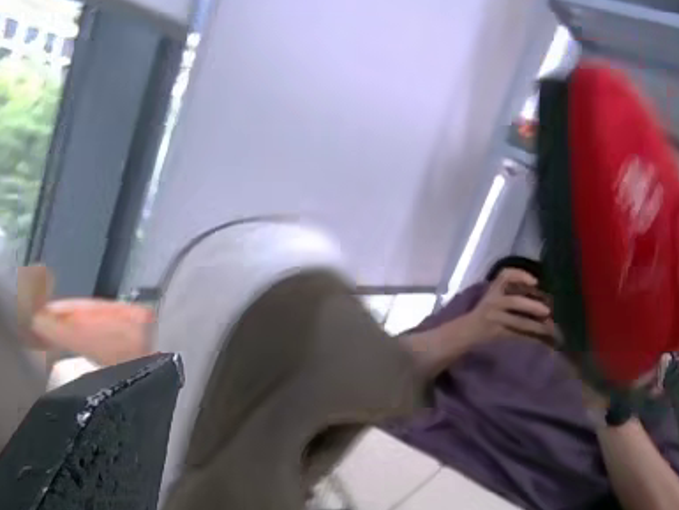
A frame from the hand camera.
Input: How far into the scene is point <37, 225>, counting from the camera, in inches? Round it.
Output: roughly 43in
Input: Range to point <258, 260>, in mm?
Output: roughly 271mm
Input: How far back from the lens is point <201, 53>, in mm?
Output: roughly 1142mm
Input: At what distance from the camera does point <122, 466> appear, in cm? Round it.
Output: roughly 8cm
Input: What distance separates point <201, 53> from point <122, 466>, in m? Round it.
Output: roughly 1.13m
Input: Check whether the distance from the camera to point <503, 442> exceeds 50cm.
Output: yes
